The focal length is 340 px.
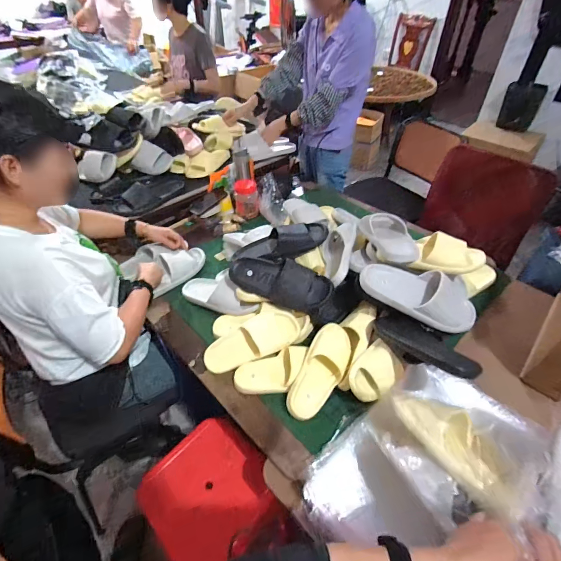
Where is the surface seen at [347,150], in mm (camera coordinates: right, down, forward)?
(276, -535, 1397)

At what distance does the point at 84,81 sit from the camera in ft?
6.04

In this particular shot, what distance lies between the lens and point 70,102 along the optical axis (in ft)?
5.60

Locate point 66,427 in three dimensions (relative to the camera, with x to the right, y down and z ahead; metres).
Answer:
(-0.598, 0.411, 0.946)

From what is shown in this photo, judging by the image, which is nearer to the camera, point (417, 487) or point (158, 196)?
point (417, 487)

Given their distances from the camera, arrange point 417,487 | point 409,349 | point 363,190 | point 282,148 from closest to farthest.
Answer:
point 417,487 → point 409,349 → point 282,148 → point 363,190

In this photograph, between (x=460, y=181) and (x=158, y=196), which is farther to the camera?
(x=460, y=181)

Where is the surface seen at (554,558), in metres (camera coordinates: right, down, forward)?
(0.309, 0.314, 0.381)

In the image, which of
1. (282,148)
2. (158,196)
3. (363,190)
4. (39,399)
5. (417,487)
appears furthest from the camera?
(363,190)

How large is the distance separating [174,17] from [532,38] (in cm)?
179.9

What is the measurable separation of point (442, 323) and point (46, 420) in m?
1.05

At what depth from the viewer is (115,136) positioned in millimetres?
1210

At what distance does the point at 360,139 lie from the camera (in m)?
2.35

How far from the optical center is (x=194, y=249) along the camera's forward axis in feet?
3.71

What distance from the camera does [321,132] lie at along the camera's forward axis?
4.481ft

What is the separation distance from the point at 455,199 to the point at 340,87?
2.235ft

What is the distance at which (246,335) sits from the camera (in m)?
0.83

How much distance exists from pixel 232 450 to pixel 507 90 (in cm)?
221.7

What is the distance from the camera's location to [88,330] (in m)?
0.73

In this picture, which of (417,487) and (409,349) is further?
(409,349)

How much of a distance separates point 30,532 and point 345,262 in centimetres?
98.9

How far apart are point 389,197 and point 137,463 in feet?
5.41

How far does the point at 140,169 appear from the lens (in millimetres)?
1281
